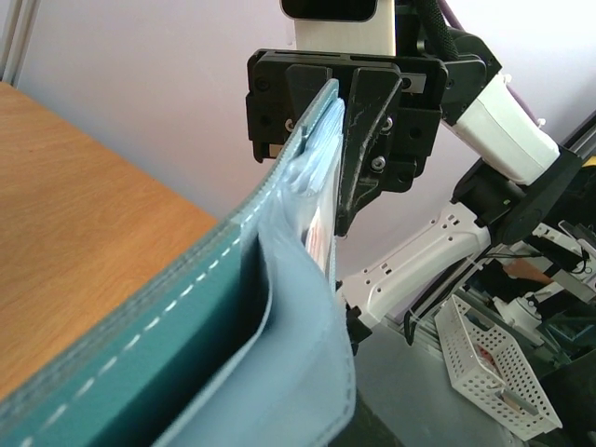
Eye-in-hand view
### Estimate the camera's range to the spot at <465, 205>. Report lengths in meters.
0.457 meters

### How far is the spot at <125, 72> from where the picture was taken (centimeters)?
71.9 centimeters

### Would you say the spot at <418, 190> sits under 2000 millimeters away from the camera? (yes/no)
Yes

